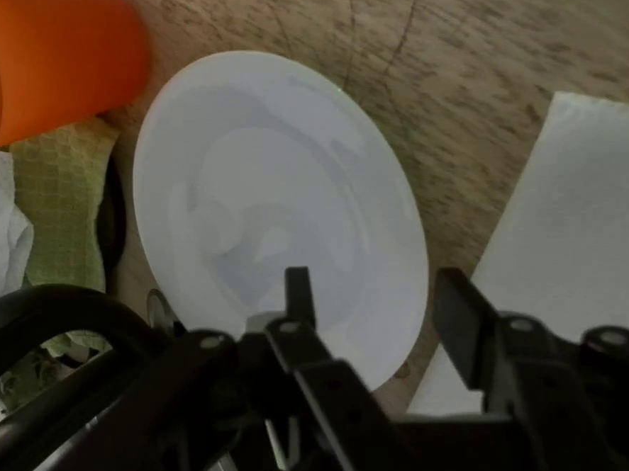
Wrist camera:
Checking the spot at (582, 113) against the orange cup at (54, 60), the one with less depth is the spot at (582, 113).
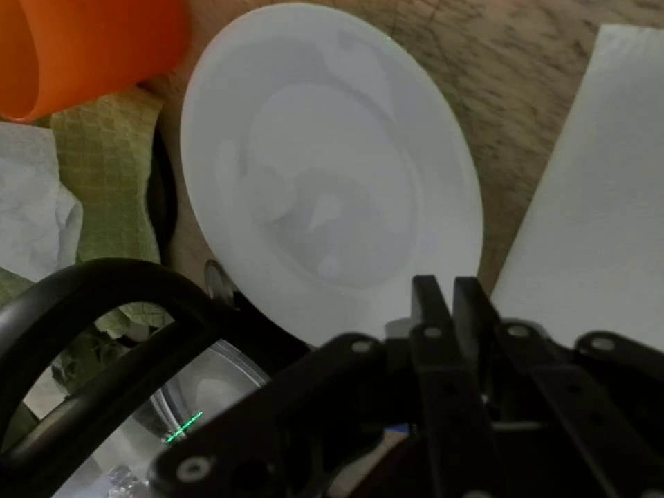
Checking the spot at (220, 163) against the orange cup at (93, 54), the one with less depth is the orange cup at (93, 54).
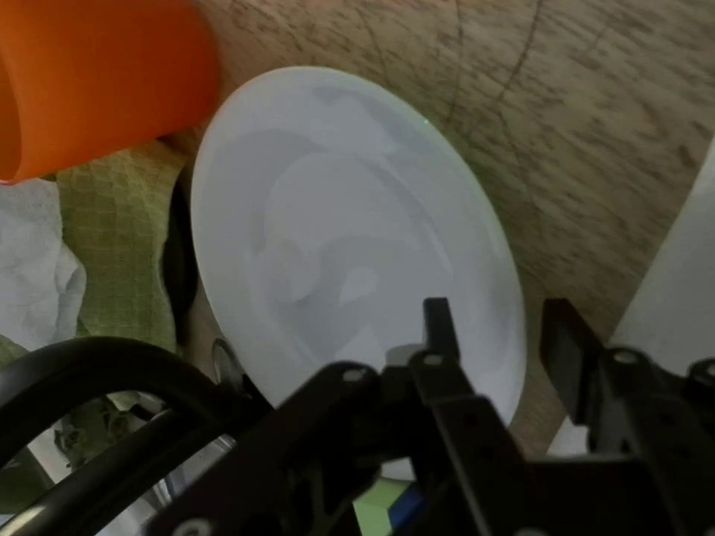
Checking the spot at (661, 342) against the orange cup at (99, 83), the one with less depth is the spot at (661, 342).
